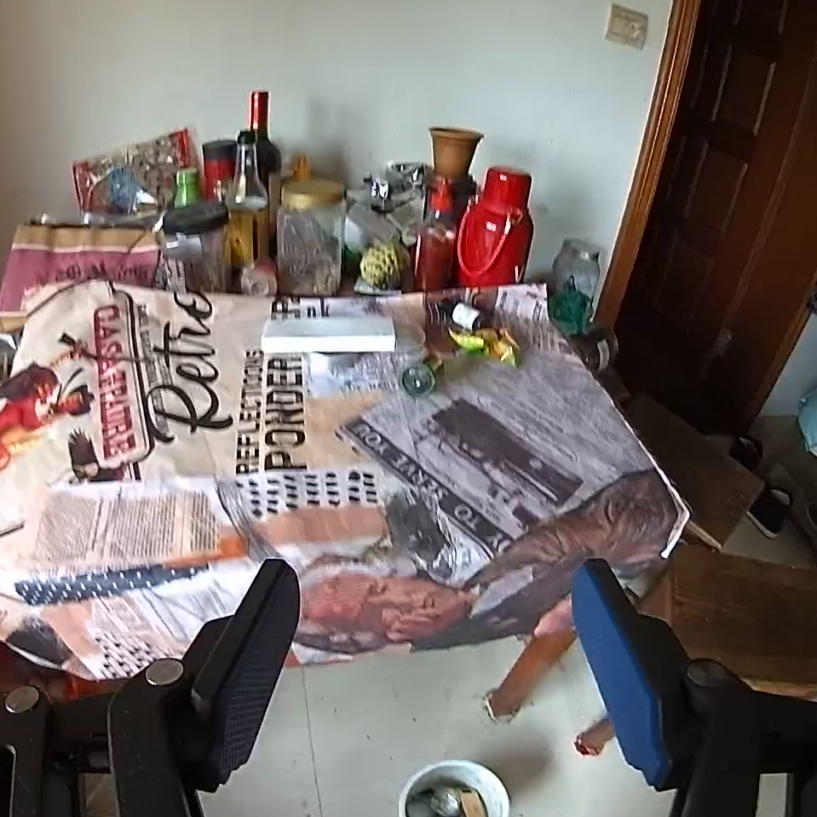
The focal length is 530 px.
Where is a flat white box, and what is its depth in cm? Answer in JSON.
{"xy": [329, 331], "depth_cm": 59.3}
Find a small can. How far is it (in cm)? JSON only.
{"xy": [419, 380], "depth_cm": 54.7}
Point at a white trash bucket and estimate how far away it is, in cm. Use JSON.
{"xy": [453, 807], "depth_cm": 78.0}
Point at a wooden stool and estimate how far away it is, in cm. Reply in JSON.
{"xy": [746, 612], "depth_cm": 71.6}
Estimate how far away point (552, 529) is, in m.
0.457
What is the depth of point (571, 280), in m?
1.090
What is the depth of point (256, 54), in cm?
69.6
